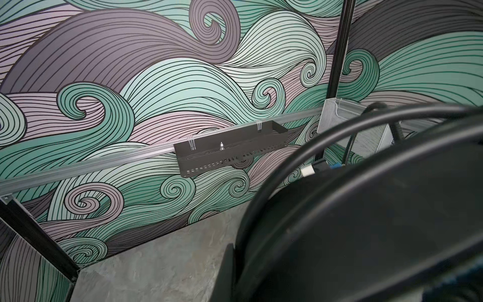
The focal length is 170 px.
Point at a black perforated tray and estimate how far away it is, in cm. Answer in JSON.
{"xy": [235, 139], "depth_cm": 67.6}
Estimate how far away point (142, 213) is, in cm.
70.4
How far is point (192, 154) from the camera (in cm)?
63.0
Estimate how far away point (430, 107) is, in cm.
6.1
